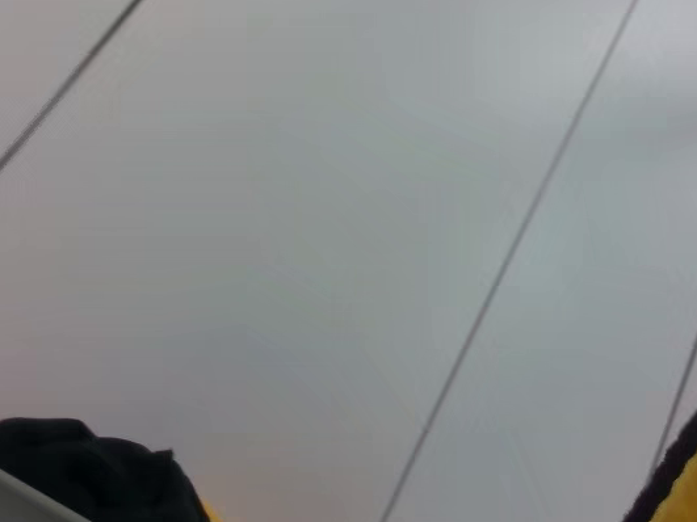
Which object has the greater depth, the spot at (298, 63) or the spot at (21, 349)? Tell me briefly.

It's the spot at (298, 63).

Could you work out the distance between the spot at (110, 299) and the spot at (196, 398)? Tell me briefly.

Roughly 9.1 cm in a straight line.

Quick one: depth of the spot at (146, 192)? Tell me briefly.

Approximately 46.4 cm.

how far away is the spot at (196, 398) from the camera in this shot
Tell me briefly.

50.6 cm or so.

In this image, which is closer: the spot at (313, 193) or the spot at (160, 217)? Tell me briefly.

That would be the spot at (160, 217).

